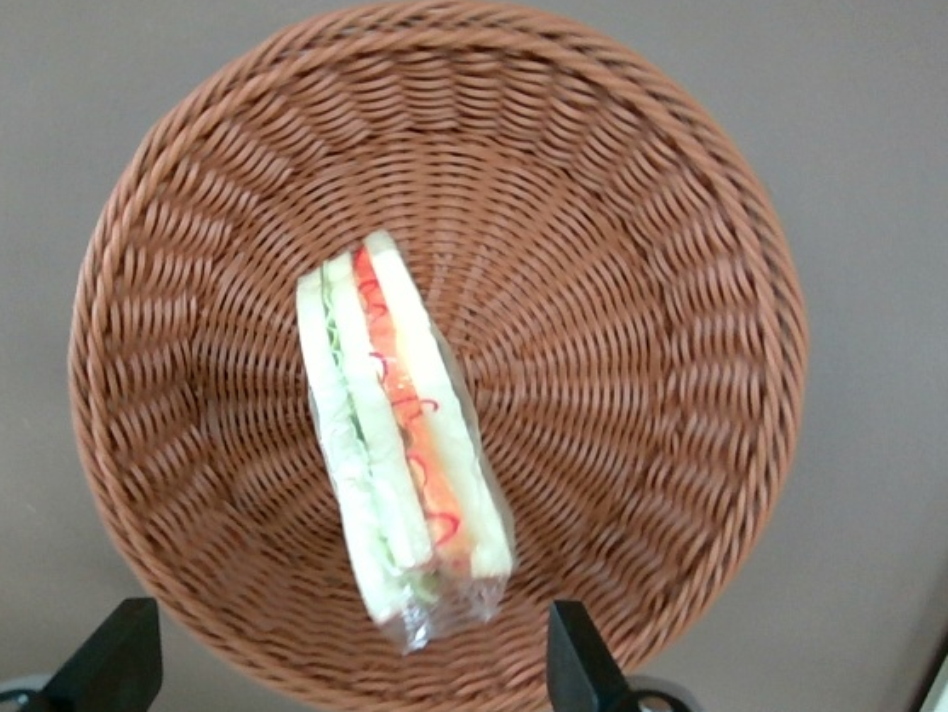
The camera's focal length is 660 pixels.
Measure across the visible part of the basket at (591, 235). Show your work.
Actual size: about 28.9 cm
Edges: (70, 361), (804, 361)
Apparent size = 804 - 70 = 734 px
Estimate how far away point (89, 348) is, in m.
0.259
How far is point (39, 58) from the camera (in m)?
0.291
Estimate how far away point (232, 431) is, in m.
0.310
